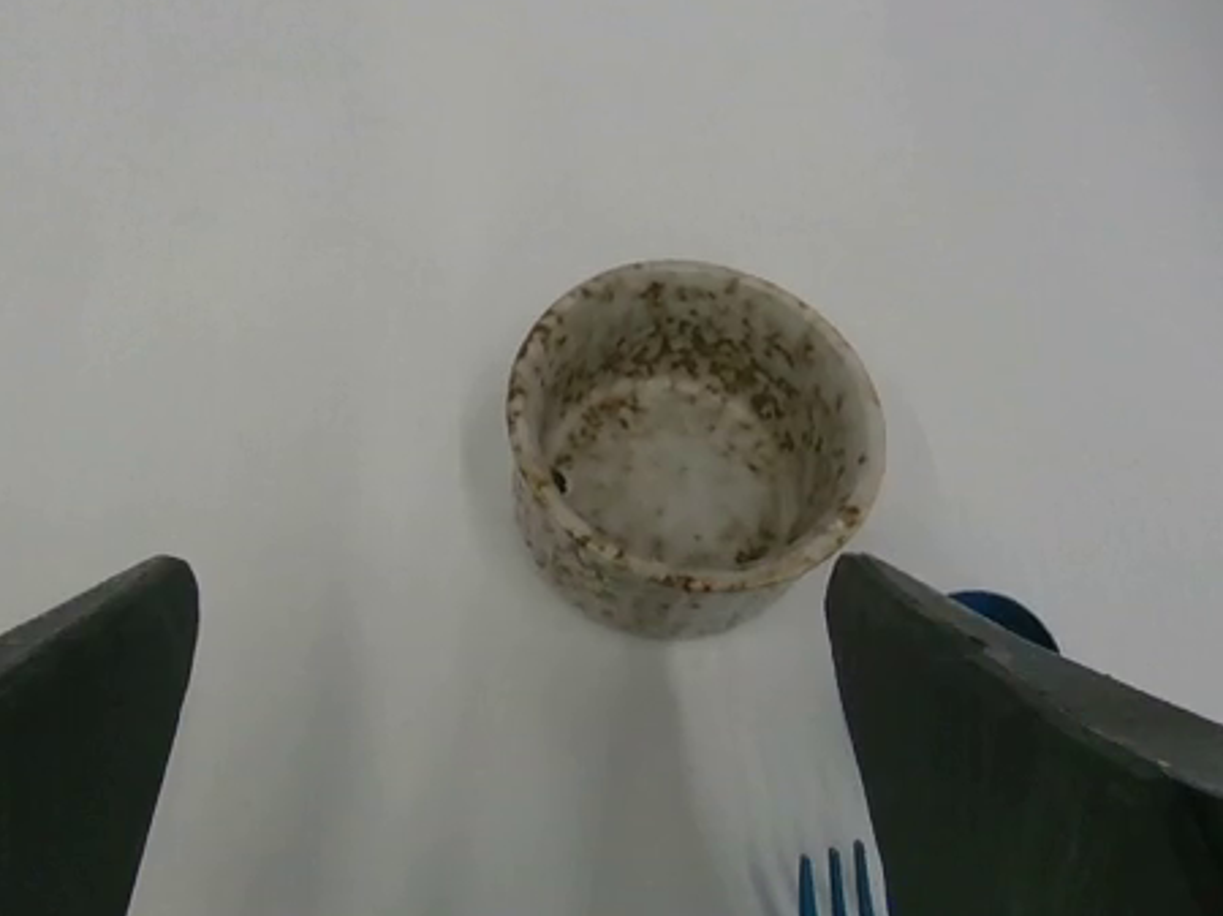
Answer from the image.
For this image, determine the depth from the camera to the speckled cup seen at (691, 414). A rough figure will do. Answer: 24 cm
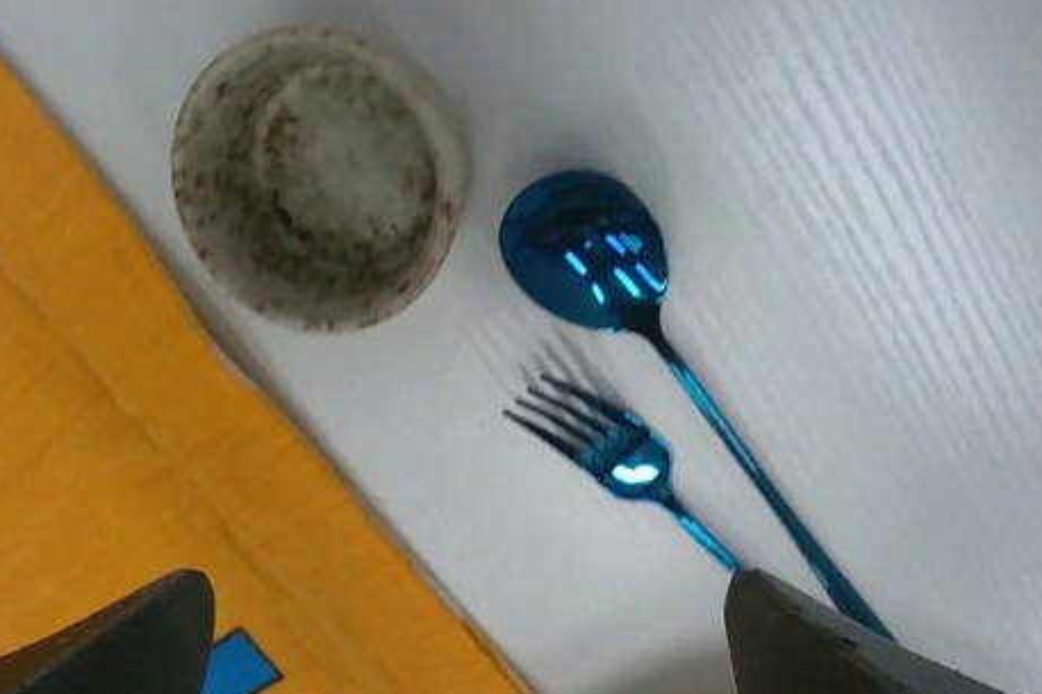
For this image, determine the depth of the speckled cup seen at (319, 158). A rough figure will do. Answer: 24 cm
